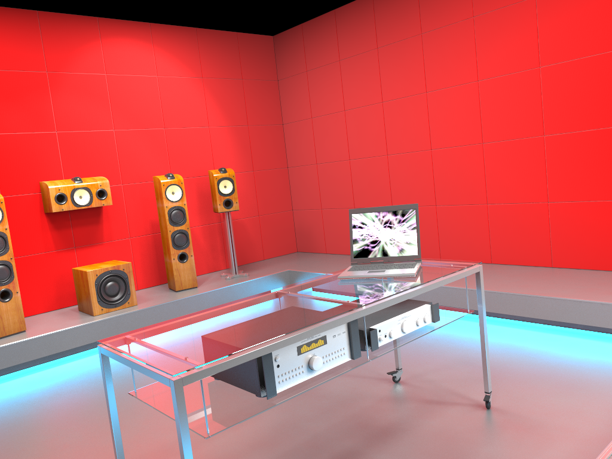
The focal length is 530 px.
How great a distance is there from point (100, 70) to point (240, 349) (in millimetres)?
4013

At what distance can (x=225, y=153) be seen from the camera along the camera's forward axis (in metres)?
5.62

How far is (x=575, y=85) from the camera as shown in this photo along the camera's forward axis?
3730 mm

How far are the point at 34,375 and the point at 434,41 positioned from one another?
4036mm

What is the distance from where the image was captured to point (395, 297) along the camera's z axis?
2002 mm

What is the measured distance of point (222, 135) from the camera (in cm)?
559

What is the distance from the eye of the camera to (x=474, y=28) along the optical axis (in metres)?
4.22

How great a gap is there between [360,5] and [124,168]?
270cm

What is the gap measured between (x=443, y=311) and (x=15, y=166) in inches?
143

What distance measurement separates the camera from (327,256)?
18.8 ft

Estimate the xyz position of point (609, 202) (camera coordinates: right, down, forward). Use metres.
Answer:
(2.11, -0.18, 3.68)

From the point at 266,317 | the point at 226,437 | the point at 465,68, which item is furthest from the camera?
the point at 465,68

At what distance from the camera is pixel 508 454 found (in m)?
2.07

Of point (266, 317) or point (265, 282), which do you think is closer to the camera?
point (266, 317)

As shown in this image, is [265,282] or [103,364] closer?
[103,364]

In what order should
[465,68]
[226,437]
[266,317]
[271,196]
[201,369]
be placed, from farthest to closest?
1. [271,196]
2. [465,68]
3. [226,437]
4. [266,317]
5. [201,369]

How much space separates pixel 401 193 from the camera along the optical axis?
5.02 metres

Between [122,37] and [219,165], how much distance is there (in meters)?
1.52

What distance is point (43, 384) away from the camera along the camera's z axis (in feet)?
11.3

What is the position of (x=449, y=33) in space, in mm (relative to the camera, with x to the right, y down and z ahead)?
(1190, -1625, 4388)

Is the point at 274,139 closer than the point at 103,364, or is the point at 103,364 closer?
the point at 103,364

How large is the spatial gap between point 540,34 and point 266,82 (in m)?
3.03

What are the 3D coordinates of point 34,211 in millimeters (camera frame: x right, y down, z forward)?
(-2250, -146, 4401)
